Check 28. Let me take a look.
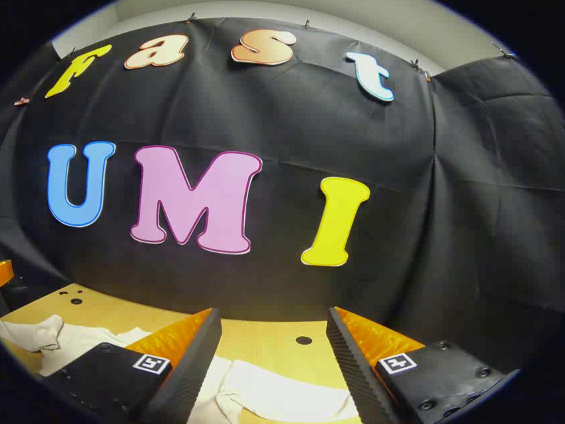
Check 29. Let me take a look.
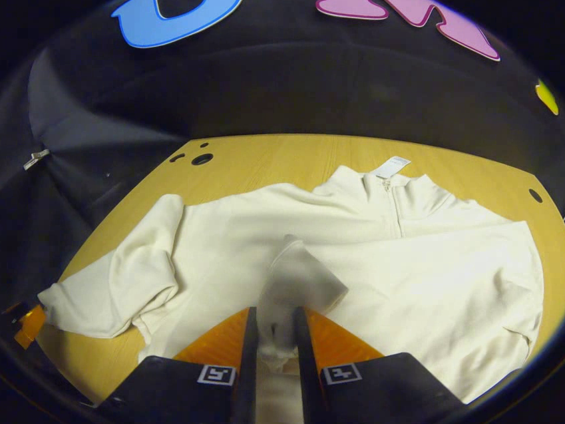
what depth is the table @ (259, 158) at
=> 46.2 cm
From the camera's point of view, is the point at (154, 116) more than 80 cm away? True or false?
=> False
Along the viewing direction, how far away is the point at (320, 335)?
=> 10.2 cm
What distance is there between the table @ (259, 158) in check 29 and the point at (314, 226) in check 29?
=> 26.4 cm
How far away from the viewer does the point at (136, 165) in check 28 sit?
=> 50.8 cm
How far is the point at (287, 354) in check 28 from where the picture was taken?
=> 50.2 cm
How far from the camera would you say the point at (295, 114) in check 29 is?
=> 46.1 cm
